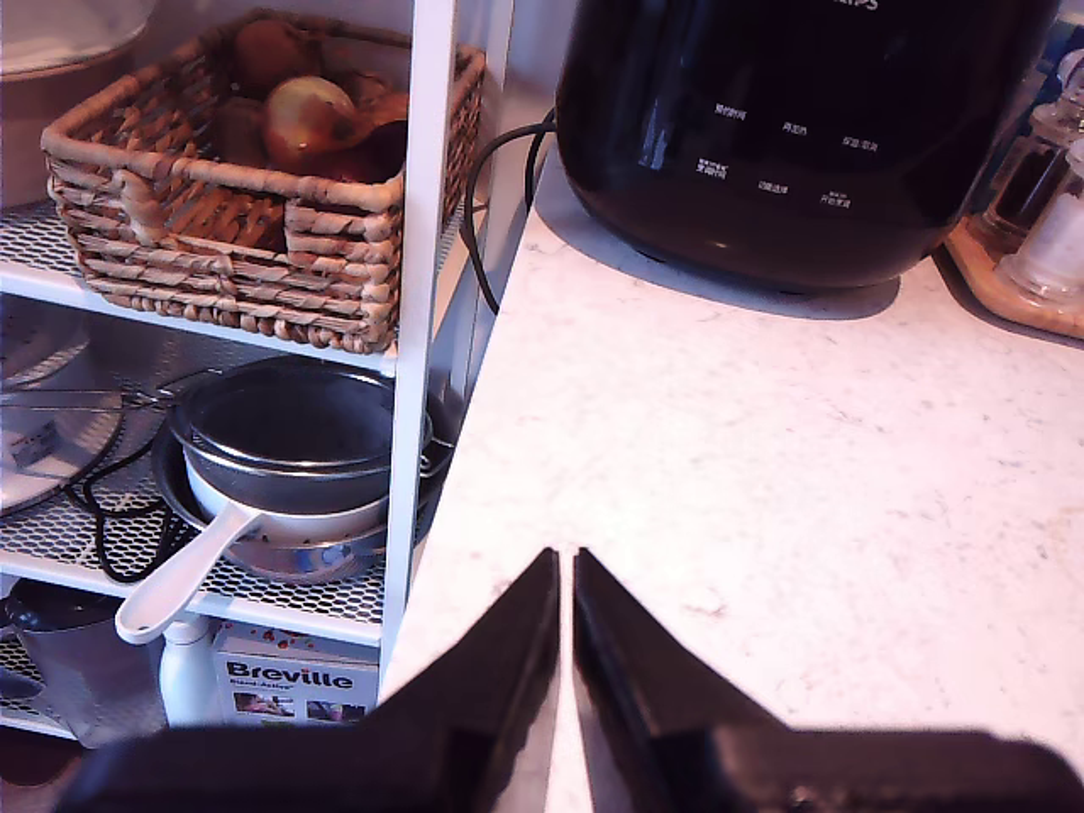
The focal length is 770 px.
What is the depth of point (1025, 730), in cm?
25.0
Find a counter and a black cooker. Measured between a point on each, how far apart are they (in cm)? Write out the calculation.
Counter: pixel (763, 441), depth ~ 34.3 cm
Black cooker: pixel (796, 119), depth ~ 35.6 cm
Offset across the image ~ 14.9 cm
Depth offset = 35.6 - 34.3 = 1.3 cm
Straight-line distance = sqrt(offset across the image**2 + depth offset**2) = sqrt(14.9**2 + 1.3**2) = 15.0 cm
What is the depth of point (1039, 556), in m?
0.317
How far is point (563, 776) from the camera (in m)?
0.211
